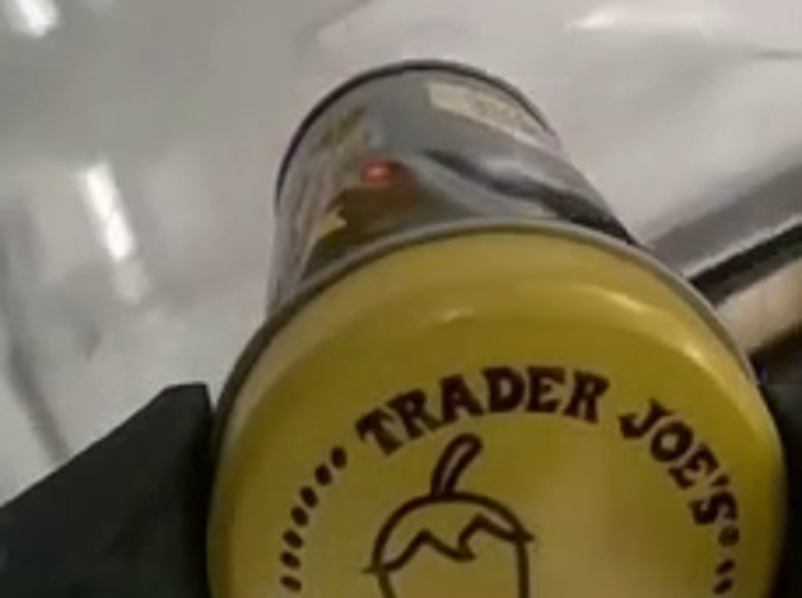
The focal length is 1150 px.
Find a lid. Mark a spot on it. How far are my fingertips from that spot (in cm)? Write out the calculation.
Where the fingertips would meet: pixel (507, 449), depth ≈ 10.9 cm
Lid: pixel (499, 515), depth ≈ 8.6 cm
Ahead = object depth - fingertip depth = 8.6 - 10.9 = -2.3 cm
Right of the fingertips ≈ -0.3 cm
Down from the fingertips ≈ 0.1 cm
Total distance = sqrt(ahead^2 + right^2 + down^2) = sqrt((-2.3)^2 + (-0.3)^2 + 0.1^2) = 2.3 cm
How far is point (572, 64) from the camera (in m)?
0.336
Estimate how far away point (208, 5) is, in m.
0.285
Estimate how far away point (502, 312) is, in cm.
8.1
